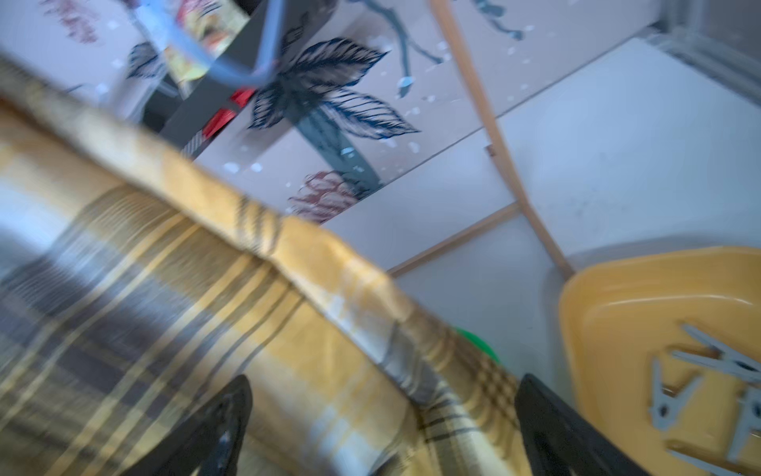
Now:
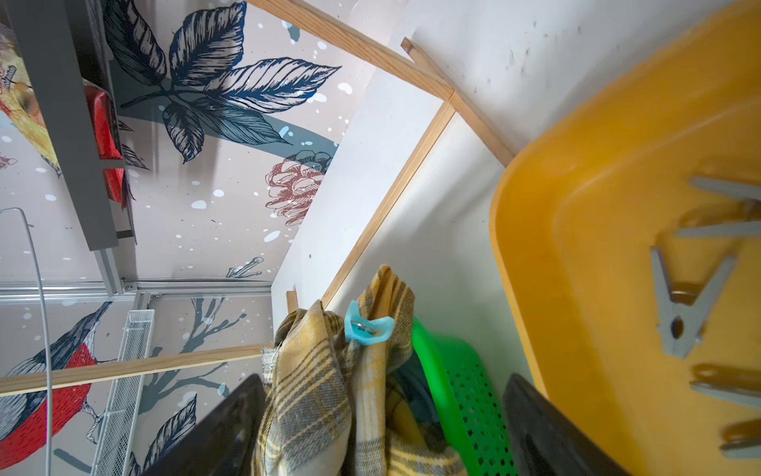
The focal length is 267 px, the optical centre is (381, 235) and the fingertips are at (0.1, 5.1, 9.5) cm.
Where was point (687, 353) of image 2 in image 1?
[666, 428]
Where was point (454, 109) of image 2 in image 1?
[521, 211]
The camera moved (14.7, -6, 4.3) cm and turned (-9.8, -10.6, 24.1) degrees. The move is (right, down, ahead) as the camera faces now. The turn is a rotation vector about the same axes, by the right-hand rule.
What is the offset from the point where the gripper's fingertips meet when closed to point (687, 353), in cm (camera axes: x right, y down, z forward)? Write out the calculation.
Match in image 1: (666, 428)
Lens distortion: small
Without the rotation = (666, 428) rotated by (9.8, 10.6, -24.1) degrees = (831, 245)
Parallax in x = 831 - 687 = 144 px
Pixels from centre = 831 - 381 = 450 px
Depth = (focal length · move right - pixels from centre · move ahead) / parallax = (267 · 14.7 - 450 · 4.3) / 144 = (3924.9 - 1935) / 144 = 1989.9 / 144 = 13.8 cm
Right of the camera ≈ 15.8 cm
Down from the camera ≈ 5.7 cm
From the fingertips = (right, down, depth) - fingertips = (15.8, 5.7, 13.8) - (0.1, 5.1, 9.5) = (15.7, 0.6, 4.3) cm
Is that point where the fingertips would close? no
